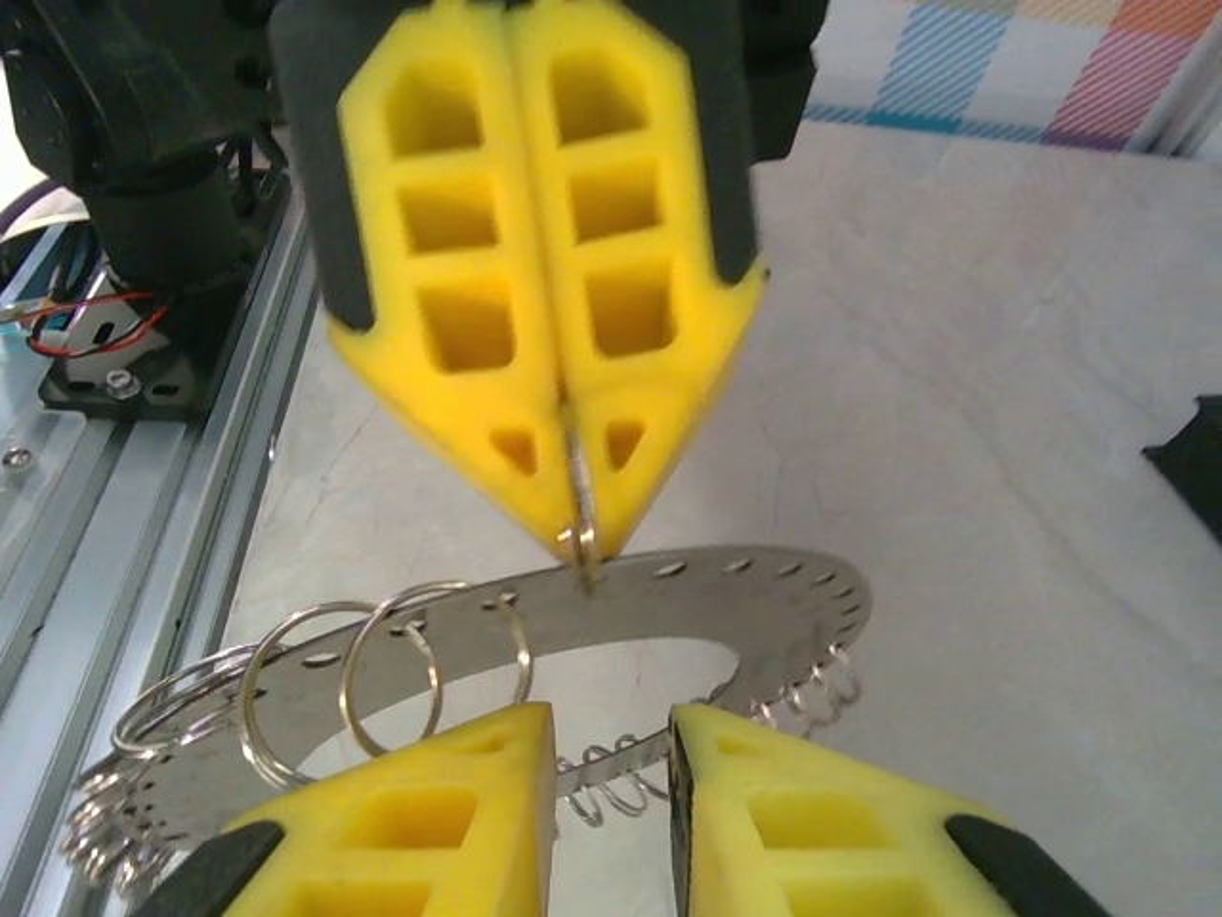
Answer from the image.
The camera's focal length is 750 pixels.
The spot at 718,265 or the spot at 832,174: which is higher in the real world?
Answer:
the spot at 718,265
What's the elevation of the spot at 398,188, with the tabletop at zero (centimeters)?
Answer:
21.9 cm
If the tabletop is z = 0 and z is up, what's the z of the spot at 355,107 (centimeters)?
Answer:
22.5 cm
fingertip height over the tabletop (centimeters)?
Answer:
17.3 cm
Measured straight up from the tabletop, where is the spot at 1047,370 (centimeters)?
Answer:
0.0 cm
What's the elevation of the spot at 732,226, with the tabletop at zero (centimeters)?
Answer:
22.0 cm
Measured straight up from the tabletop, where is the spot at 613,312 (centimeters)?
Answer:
20.9 cm
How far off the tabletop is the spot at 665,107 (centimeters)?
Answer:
22.8 cm
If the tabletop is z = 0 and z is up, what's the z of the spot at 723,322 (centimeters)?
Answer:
21.2 cm
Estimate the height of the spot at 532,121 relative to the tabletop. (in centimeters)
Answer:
22.6 cm
